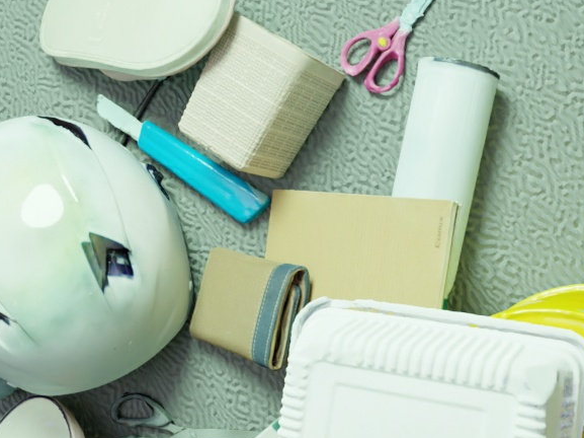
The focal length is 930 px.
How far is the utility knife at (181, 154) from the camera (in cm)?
85.3
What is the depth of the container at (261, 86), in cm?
79.6
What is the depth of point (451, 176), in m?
0.714
